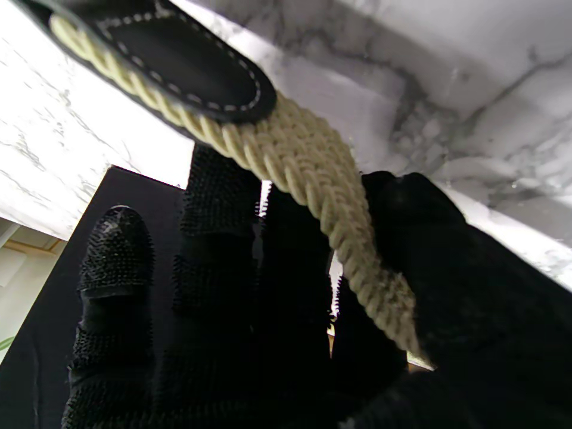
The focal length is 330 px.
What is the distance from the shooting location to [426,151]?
0.113 metres

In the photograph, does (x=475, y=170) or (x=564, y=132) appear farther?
(x=475, y=170)

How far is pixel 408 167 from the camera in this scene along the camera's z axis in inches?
4.83

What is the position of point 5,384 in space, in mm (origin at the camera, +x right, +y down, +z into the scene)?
(-130, 79, 141)

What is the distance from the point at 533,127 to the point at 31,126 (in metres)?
0.224

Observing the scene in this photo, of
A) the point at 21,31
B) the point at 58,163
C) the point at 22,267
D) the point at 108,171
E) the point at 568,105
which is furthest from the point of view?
the point at 22,267

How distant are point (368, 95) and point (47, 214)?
37.5cm

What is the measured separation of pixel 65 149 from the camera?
0.616 ft

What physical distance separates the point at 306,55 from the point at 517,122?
0.203ft

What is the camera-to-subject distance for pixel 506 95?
3.44 inches

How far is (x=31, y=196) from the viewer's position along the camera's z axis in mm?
299

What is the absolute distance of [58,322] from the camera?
15.5cm

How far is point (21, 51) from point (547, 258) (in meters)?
0.240

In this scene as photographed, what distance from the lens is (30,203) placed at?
323 millimetres

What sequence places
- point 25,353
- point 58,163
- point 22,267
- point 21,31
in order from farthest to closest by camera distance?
point 22,267, point 58,163, point 25,353, point 21,31

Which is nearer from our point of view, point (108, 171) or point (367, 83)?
point (367, 83)

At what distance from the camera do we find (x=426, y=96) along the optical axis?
9.4cm

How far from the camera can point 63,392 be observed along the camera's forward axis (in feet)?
0.478

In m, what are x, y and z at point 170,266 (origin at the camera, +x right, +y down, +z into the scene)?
(-0.064, 0.029, 0.178)

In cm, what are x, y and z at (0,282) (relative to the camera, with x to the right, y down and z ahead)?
(-45.2, 10.8, 48.8)

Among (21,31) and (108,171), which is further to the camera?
(108,171)

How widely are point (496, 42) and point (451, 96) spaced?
0.67 inches

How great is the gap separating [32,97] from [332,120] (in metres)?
0.140
